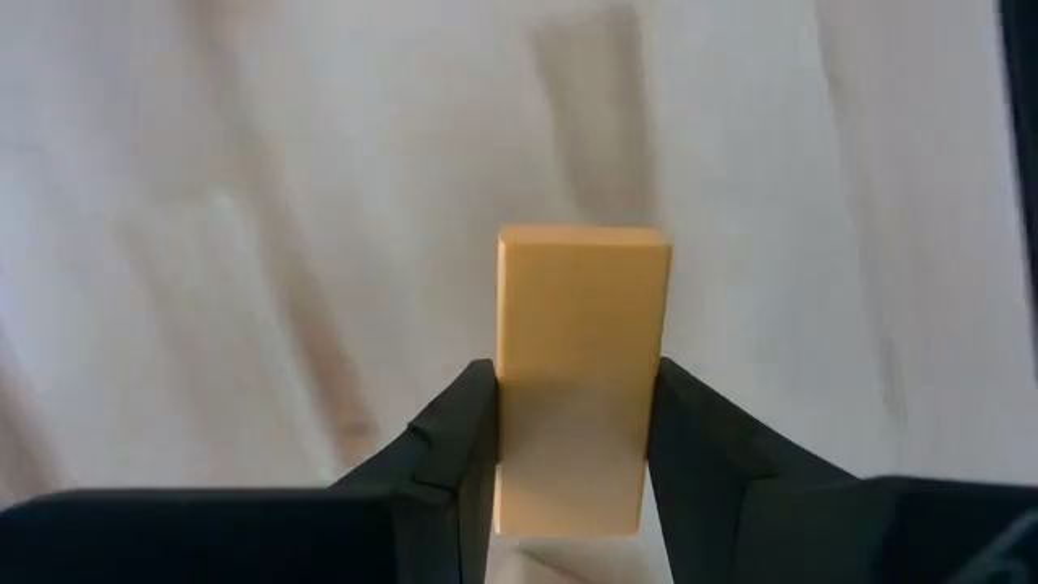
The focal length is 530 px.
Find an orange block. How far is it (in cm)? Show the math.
Pixel: (579, 325)
Opposite edges: (498, 379), (653, 384)
Apparent size = sqrt((653 - 498)**2 + (384 - 379)**2) = 155 px
Real size ~ 2.8 cm
Distance = focal length * real size / apparent size = 530 * 2.8 / 155 = 9.6 cm
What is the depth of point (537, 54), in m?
0.15
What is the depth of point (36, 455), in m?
0.17
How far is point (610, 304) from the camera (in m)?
0.09
